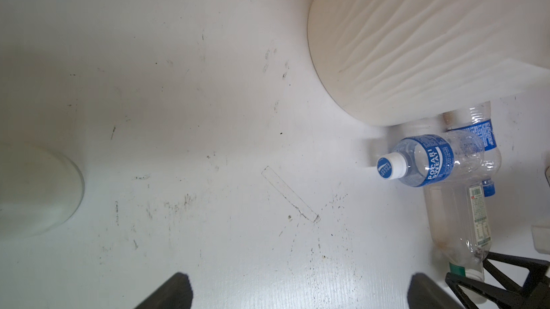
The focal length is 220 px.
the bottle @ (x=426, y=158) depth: 10.6 inches
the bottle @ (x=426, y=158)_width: 2.3 inches
